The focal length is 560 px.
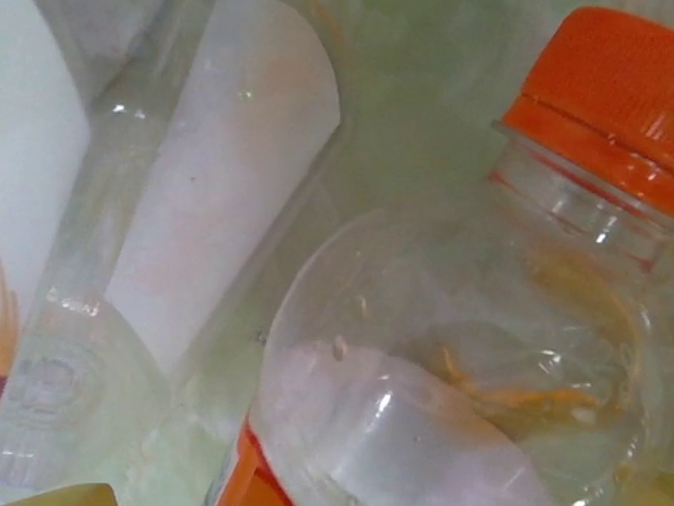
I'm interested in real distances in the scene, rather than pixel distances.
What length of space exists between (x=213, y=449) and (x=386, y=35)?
14.0 cm

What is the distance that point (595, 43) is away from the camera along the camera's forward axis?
0.066m

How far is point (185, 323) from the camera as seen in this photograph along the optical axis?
177 mm

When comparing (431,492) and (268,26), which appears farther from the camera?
(268,26)

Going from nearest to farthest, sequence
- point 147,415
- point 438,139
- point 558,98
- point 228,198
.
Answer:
point 558,98
point 438,139
point 228,198
point 147,415

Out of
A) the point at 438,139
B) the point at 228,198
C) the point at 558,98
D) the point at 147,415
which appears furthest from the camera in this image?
the point at 147,415

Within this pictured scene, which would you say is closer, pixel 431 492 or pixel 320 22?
pixel 431 492

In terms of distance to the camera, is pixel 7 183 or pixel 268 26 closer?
pixel 7 183

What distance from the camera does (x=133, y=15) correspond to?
0.157 m

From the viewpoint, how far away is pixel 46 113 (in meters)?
0.077

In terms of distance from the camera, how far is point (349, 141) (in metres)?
0.123

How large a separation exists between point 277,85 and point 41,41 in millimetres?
63

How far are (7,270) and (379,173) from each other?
0.234 ft

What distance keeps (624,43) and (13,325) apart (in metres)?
0.104

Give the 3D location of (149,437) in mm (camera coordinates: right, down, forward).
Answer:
(-71, 70, 211)

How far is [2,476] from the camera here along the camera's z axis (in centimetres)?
13.4

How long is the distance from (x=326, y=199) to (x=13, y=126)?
66 mm

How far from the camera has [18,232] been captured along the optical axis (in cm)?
8.9

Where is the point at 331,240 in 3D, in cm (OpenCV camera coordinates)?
(-0.1, -0.3, 13.1)

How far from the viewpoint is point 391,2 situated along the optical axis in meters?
0.109

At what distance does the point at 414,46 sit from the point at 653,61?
0.175 ft

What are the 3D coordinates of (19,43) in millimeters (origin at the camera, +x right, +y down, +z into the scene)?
(-41, -27, 76)

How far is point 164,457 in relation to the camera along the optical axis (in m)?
0.206
